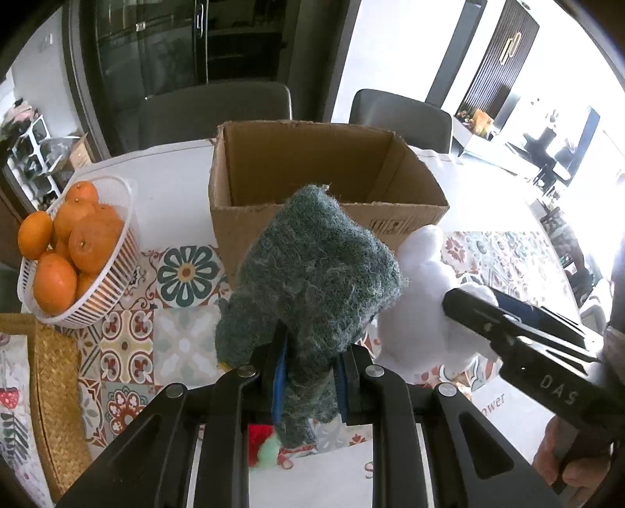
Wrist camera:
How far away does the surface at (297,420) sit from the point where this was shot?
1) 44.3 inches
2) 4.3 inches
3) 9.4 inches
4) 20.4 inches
2) 4.3 inches
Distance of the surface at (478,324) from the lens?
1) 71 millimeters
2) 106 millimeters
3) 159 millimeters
2) 106 millimeters
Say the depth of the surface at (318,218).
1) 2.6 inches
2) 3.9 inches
2) 3.9 inches
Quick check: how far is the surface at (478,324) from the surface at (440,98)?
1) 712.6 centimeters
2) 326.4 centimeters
2) 326.4 centimeters
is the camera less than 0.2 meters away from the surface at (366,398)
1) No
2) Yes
2) Yes
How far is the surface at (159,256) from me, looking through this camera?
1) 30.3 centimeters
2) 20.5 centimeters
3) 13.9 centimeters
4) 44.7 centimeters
1) 30.3 centimeters
